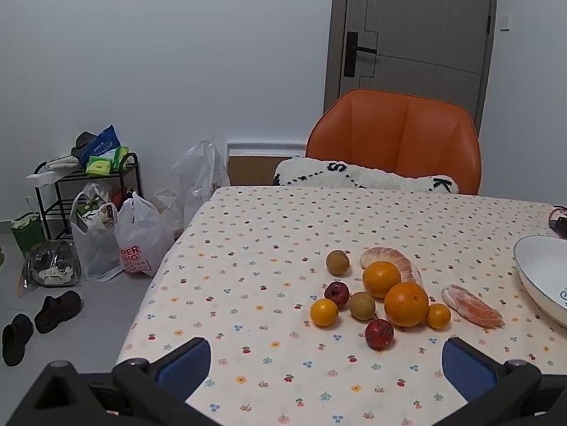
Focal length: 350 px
Q: Is the width of the red fruit at (380, 332) under 4 cm?
A) No B) Yes
A: B)
Q: where is the red fruit at (380, 332) relative to the brown fruit at (361, 303) in camera left/right, up/down, forward/back terms?
A) 1.3 cm to the right, 2.2 cm up, 2.9 cm back B) 1.3 cm to the right, 2.2 cm down, 2.9 cm back
A: B)
